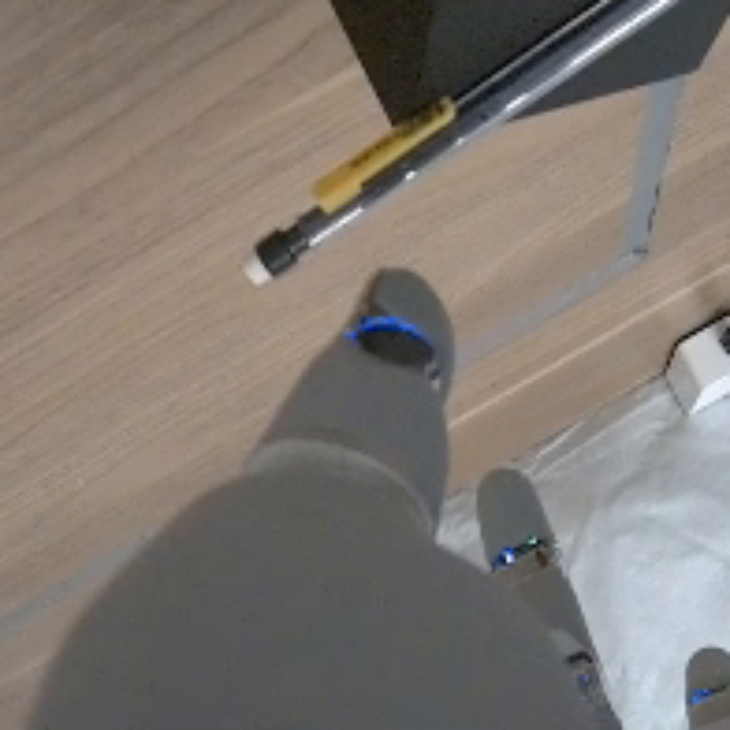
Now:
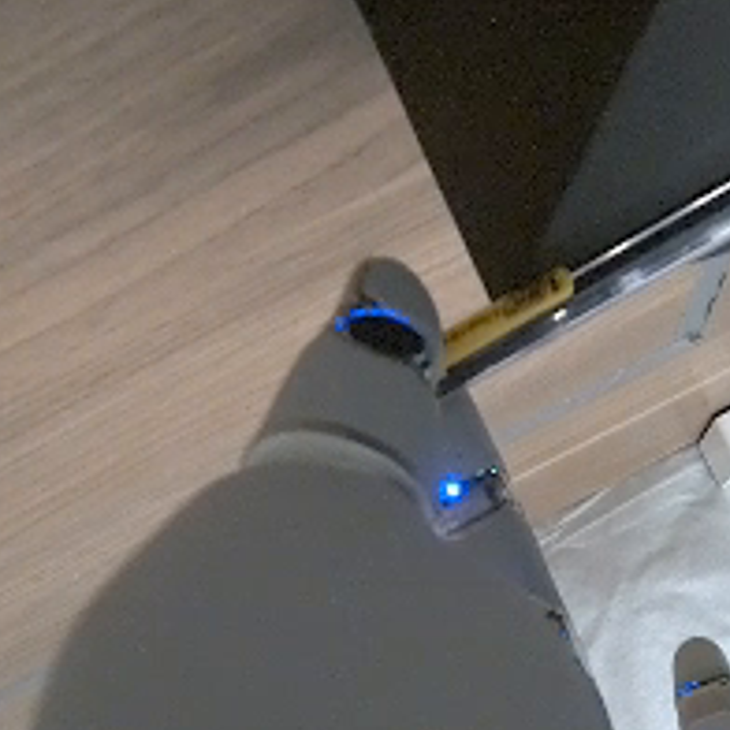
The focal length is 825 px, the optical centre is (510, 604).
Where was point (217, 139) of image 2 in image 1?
[179, 33]
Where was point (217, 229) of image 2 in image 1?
[185, 120]
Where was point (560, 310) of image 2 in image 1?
[447, 133]
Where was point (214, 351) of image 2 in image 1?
[190, 245]
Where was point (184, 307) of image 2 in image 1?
[161, 198]
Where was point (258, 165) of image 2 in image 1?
[216, 59]
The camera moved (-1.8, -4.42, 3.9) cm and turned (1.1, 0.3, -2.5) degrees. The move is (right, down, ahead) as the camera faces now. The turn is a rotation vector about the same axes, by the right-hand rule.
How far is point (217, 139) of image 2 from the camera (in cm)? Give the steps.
In image 1: (179, 33)
Lens distortion: small, but non-square pixels can throw off triangulation
Depth by eye ≈ 18.2 cm
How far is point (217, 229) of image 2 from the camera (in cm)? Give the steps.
In image 1: (185, 120)
Lens distortion: small, but non-square pixels can throw off triangulation
Depth by eye ≈ 20.8 cm
